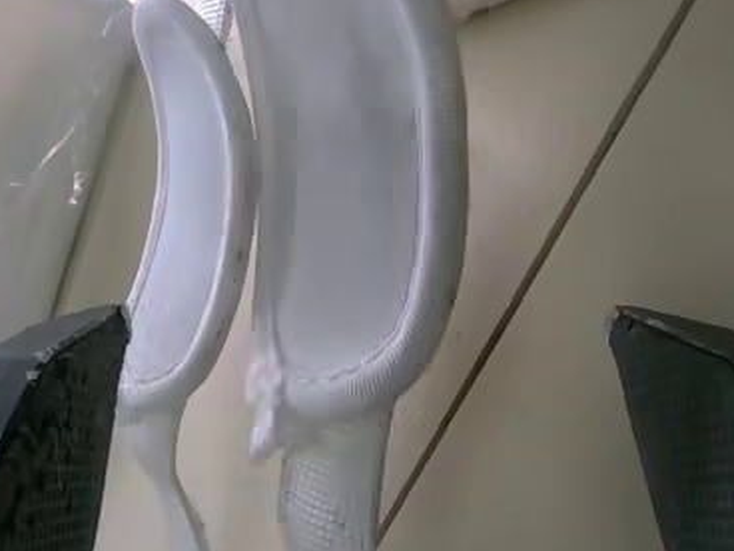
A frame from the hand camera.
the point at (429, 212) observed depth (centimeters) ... 8.6
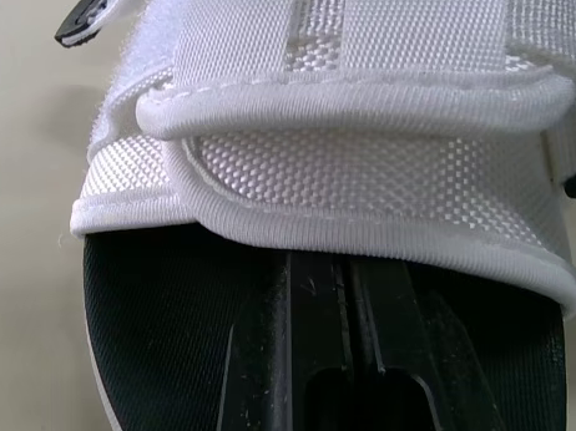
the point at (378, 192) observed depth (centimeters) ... 7.1
